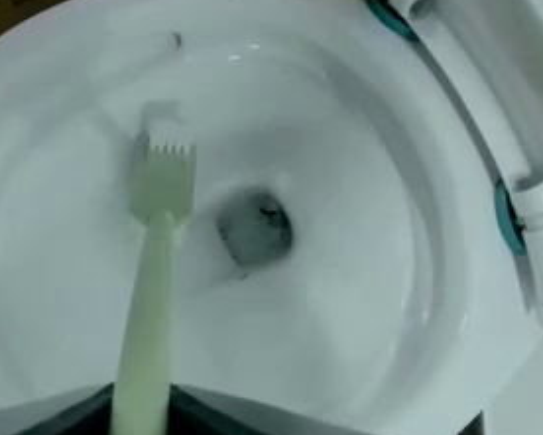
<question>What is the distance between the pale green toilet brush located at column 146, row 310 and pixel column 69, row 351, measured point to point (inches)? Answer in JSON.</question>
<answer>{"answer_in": 5.3}</answer>
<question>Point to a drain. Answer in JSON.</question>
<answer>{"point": [252, 225]}</answer>
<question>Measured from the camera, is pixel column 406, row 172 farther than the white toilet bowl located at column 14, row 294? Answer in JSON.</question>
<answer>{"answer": true}</answer>
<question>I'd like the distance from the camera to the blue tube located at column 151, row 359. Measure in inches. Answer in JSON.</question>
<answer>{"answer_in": null}</answer>
